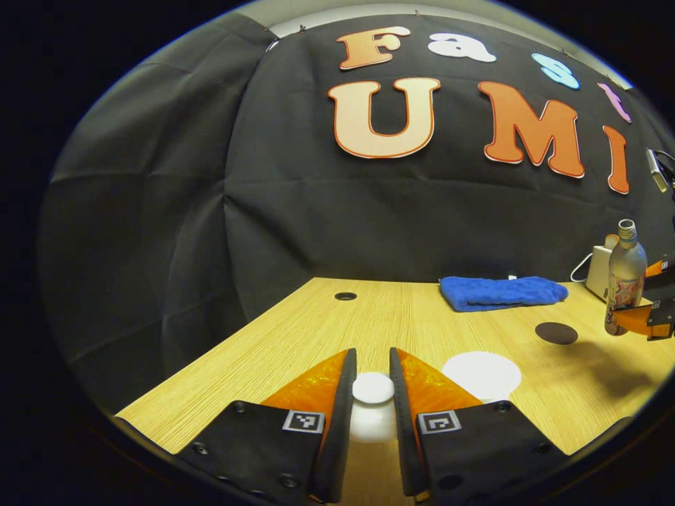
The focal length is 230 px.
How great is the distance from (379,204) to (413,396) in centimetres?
54.4

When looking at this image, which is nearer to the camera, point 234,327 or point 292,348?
point 292,348

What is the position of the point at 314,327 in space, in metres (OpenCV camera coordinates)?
(-0.045, 0.155, 0.396)

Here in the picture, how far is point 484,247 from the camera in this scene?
52.1 cm

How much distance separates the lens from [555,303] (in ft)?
1.136

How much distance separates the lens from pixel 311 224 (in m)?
0.628

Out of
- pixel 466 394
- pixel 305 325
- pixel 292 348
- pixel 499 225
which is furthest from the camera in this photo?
pixel 499 225

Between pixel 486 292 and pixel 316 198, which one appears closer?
pixel 486 292

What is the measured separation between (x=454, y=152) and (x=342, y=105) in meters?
0.345

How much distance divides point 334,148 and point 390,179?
184mm

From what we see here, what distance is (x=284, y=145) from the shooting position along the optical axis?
58.0 centimetres

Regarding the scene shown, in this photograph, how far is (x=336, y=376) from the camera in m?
0.104

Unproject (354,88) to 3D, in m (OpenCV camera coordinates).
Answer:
(0.026, -0.545, 0.487)

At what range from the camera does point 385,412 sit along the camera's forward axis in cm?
7.9

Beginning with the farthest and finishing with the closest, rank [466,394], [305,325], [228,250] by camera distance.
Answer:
[228,250], [305,325], [466,394]

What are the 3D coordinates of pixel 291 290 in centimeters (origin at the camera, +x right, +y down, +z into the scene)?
(-14.9, 13.4, 69.8)

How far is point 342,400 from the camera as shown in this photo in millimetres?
80

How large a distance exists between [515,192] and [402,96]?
0.432m

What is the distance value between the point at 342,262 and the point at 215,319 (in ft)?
1.415

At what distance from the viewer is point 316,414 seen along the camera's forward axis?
0.063m

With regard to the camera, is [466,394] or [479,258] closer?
[466,394]

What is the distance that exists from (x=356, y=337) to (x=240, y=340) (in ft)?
0.653

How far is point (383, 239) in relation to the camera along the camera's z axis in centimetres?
59.8
